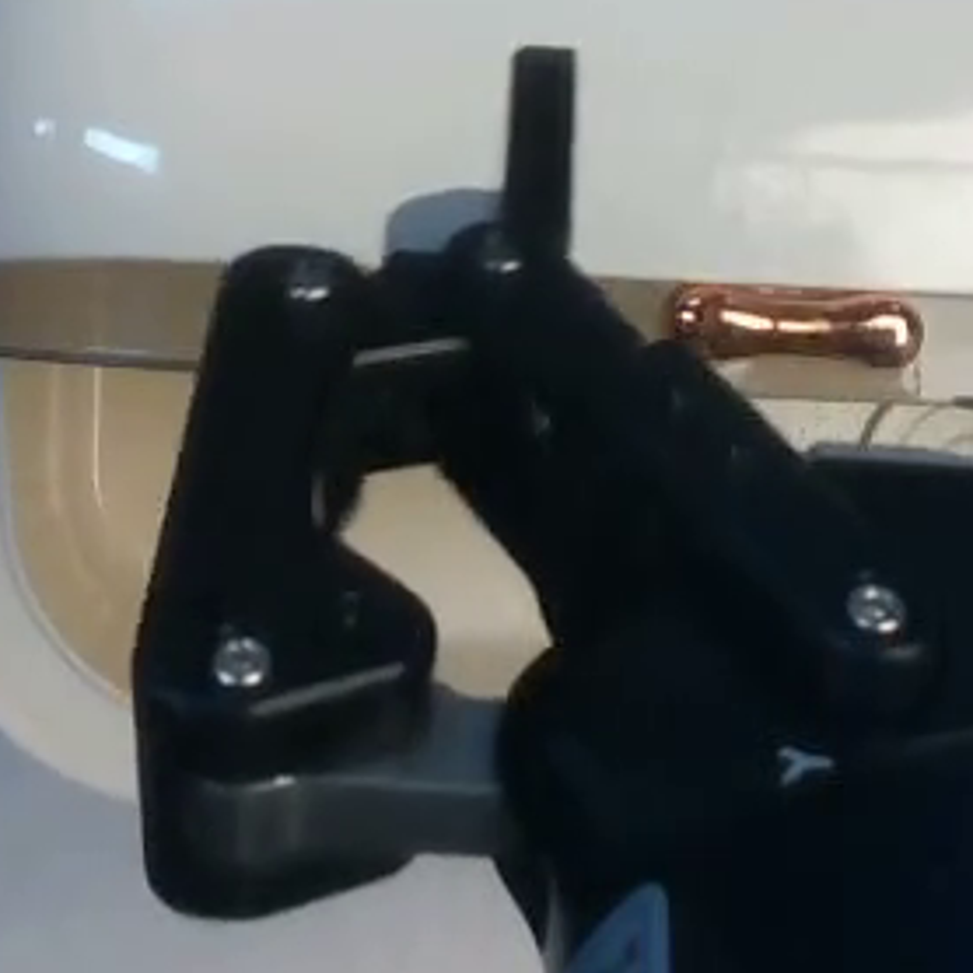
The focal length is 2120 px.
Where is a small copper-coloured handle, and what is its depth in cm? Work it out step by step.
Pixel: (729, 320)
Opposite edges: (669, 318), (920, 333)
Size in the image = sqrt((920 - 669)^2 + (333 - 318)^2) = 251 px
Physical size ≈ 4.3 cm
Distance = focal length * physical size / size in the image = 2120 * 4.3 / 251 = 36.3 cm
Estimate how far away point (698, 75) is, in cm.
37.7
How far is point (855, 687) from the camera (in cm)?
13.6
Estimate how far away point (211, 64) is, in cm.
37.4
